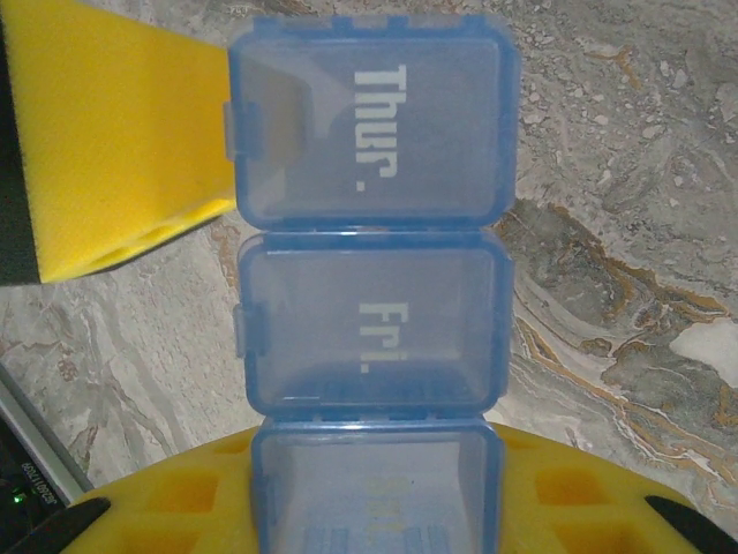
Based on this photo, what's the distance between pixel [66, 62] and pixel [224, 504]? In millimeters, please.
79 mm
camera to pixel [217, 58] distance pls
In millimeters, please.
85 mm
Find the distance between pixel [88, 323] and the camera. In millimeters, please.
305 mm
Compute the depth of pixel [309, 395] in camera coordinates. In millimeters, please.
67 mm
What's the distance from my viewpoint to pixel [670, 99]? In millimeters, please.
143 mm
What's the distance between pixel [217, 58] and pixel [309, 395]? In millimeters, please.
65 mm
